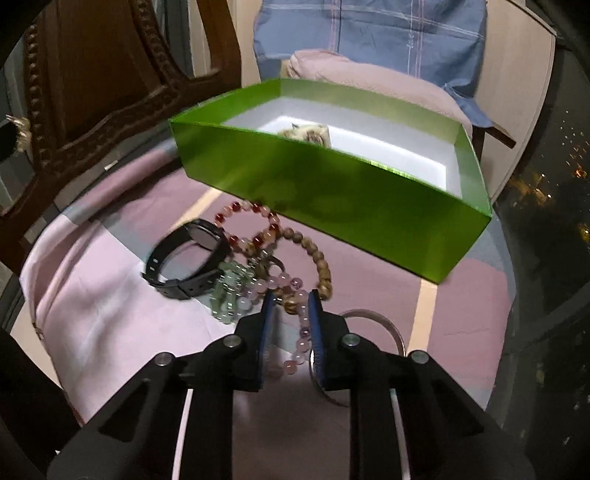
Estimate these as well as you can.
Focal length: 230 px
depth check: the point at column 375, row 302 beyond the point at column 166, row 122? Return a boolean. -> False
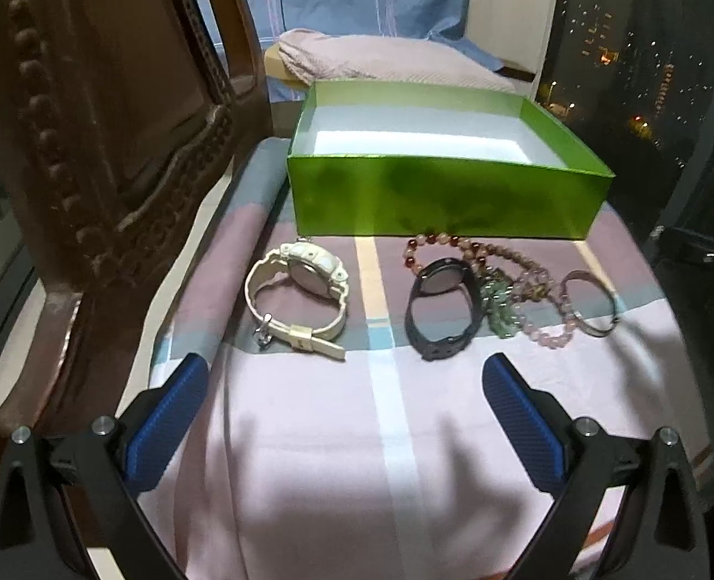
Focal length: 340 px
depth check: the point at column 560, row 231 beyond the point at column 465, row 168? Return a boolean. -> True
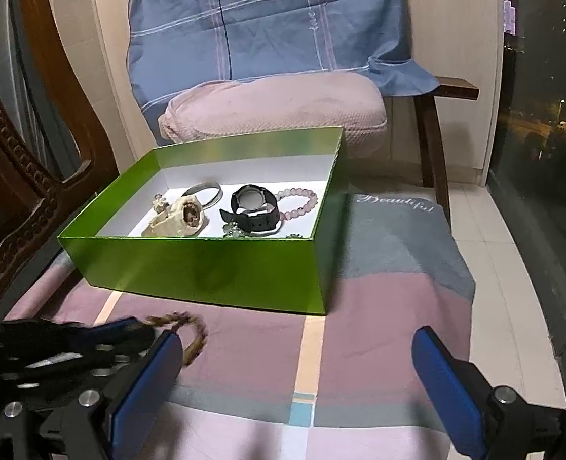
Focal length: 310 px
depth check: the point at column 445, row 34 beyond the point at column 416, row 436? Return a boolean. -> True
